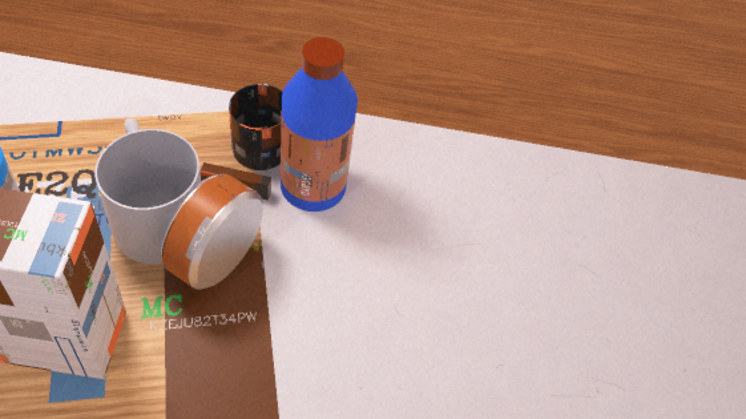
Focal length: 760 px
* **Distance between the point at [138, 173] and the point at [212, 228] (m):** 0.124
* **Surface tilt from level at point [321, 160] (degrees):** 90
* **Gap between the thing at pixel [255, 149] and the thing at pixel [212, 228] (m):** 0.051
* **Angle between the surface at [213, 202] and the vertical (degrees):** 89
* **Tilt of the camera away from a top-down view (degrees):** 36
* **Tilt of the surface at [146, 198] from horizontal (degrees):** 0
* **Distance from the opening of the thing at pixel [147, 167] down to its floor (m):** 0.072
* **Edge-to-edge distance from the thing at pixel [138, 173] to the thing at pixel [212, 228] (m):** 0.004
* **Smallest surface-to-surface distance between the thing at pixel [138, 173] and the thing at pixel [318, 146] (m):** 0.068
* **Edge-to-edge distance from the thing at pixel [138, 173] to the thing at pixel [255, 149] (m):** 0.052
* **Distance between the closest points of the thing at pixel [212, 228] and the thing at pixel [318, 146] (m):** 0.038
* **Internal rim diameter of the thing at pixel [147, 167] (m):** 0.073
